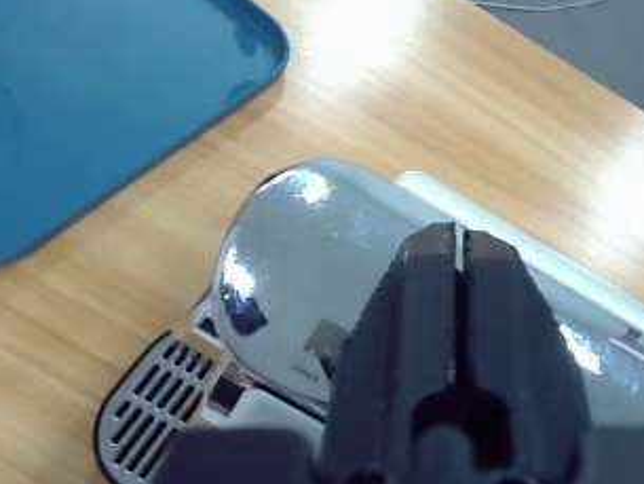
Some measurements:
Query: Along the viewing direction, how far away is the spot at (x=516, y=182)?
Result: 408 mm.
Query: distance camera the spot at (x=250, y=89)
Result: Maybe 396 mm.
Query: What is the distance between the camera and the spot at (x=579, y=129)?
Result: I'd say 440 mm.
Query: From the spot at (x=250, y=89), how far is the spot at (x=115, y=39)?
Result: 86 mm or so.
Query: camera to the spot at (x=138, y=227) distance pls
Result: Around 357 mm.
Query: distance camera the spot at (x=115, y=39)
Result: 412 mm.
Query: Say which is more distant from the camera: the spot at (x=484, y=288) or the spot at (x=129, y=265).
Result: The farther one is the spot at (x=129, y=265).
